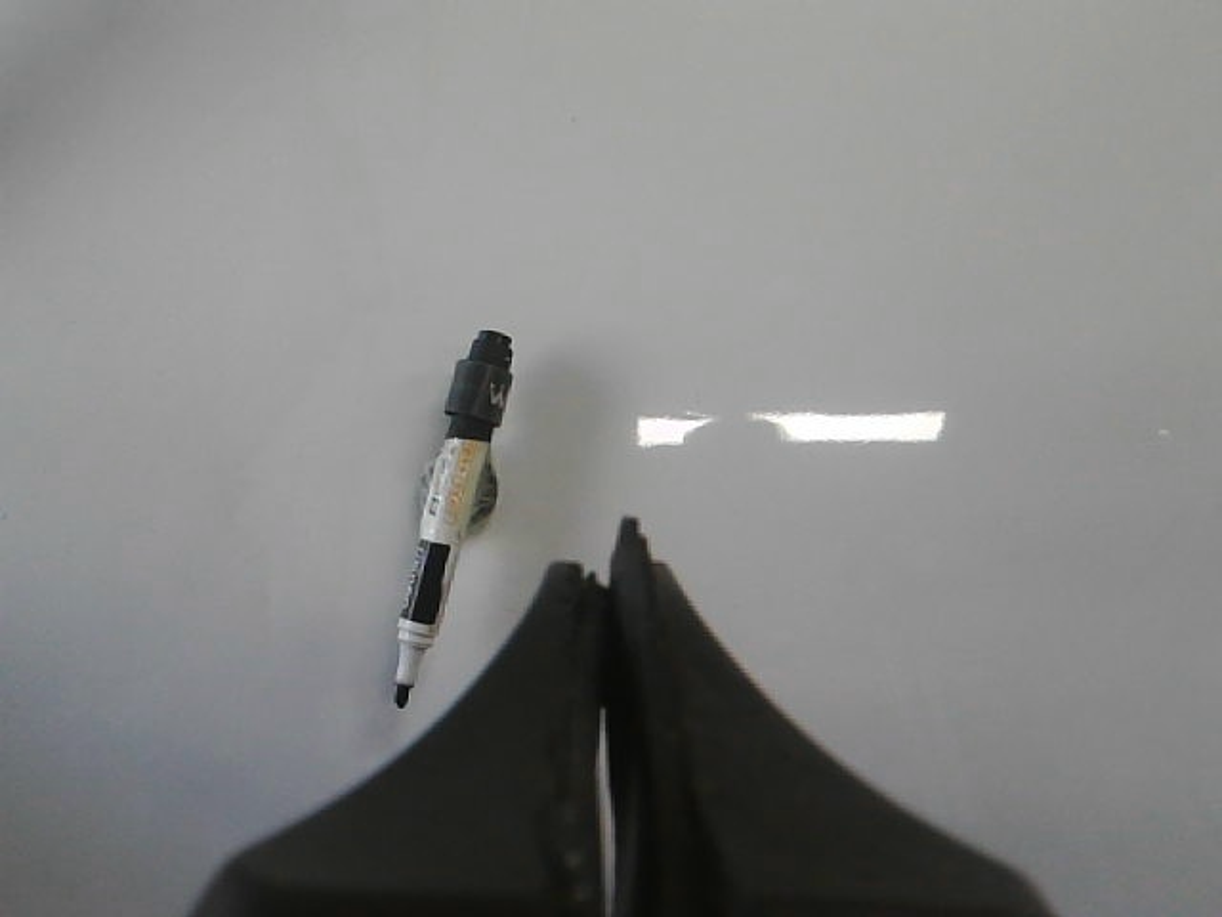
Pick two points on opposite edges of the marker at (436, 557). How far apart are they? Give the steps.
Actual size: about 14.4 cm
Edges: (399, 707), (493, 331)
Size in the image = sqrt((493 - 399)^2 + (707 - 331)^2) = 388 px
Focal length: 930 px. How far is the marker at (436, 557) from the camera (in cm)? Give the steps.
Distance = focal length * actual size / size in the image = 930 * 14.4 / 388 = 34.5 cm
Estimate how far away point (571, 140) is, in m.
0.38
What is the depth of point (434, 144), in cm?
38.0
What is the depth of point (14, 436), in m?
0.36
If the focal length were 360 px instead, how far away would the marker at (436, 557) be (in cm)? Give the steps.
Distance = focal length * actual size / size in the image = 360 * 14.4 / 388 = 13.4 cm
